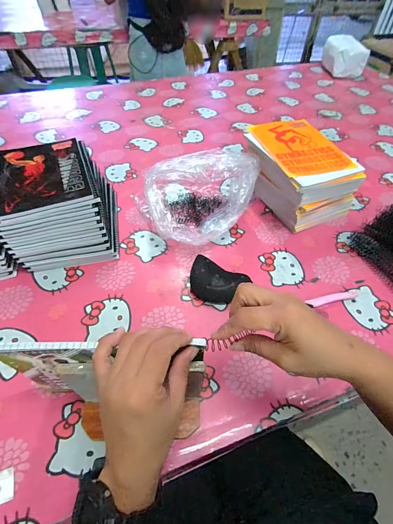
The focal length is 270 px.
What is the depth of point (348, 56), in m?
1.072
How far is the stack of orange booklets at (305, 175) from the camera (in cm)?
59.3
